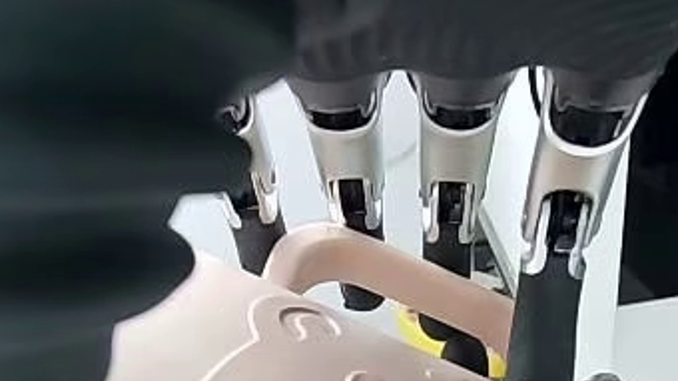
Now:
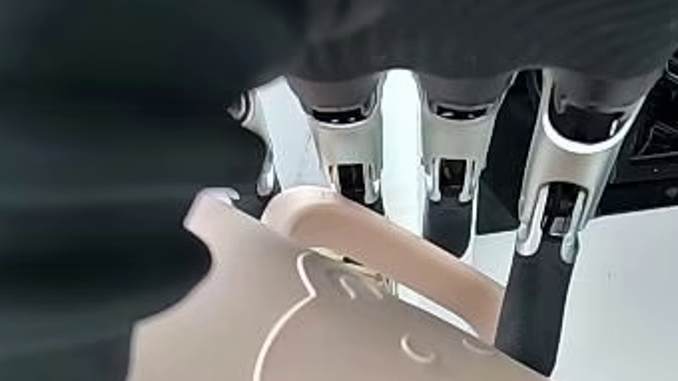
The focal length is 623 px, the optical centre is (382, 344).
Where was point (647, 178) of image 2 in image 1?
out of view
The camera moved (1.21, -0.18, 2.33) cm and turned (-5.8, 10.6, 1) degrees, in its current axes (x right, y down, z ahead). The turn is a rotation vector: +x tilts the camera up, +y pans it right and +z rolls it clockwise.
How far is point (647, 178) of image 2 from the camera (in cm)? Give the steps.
Match in image 1: out of view, so can't triangulate
Depth by eye ~ 49.1 cm
